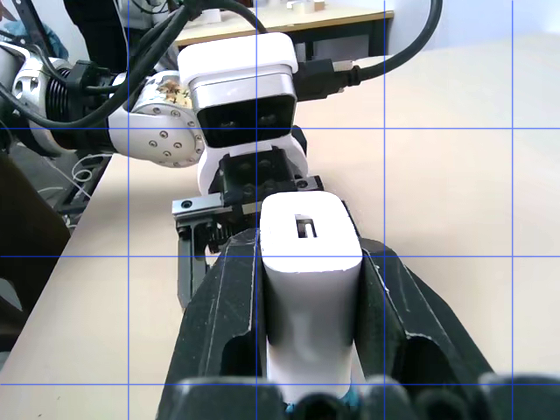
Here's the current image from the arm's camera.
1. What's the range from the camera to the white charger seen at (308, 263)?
7.2cm
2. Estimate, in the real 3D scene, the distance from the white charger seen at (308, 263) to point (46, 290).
25.9cm
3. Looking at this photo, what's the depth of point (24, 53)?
25.0cm
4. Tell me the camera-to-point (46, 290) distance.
25.5cm
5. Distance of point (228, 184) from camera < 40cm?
yes
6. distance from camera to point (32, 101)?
23.6cm
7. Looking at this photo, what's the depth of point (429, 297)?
6.5cm
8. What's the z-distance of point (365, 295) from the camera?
7.5cm
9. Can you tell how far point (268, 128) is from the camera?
16.3cm
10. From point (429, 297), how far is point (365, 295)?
1.4cm
